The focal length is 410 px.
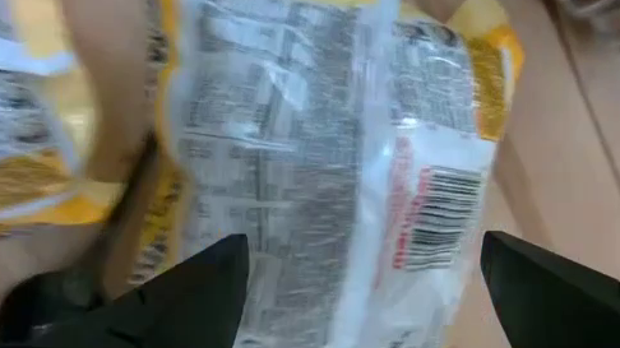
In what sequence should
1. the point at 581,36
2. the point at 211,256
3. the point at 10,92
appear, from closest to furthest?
1. the point at 211,256
2. the point at 10,92
3. the point at 581,36

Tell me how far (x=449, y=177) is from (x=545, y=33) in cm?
8.2

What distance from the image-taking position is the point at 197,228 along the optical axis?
0.371 ft

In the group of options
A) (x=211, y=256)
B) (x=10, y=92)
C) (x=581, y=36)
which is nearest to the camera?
(x=211, y=256)

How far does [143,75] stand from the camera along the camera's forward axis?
15.0cm

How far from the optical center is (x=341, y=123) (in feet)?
0.352

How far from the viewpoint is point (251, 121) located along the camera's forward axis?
4.25 inches

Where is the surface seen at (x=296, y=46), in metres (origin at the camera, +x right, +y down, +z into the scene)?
(-0.003, -0.033, 0.110)

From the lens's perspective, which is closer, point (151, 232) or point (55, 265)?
point (151, 232)

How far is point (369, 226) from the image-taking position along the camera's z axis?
107 millimetres

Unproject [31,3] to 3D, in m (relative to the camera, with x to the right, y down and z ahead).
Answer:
(-0.085, -0.052, 0.133)

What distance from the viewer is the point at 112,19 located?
148 mm

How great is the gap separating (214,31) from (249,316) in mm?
75

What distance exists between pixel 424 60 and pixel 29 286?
15.1cm

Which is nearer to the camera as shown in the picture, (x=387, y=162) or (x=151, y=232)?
(x=387, y=162)

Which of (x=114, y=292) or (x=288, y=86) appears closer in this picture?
(x=288, y=86)

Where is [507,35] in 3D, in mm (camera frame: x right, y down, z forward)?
(65, -46, 133)

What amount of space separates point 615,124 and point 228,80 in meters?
0.146

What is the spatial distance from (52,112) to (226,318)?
86 millimetres

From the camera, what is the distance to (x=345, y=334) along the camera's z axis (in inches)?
4.36

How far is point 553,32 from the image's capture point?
150mm

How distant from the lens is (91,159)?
5.97 inches

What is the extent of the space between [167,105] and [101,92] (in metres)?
0.052
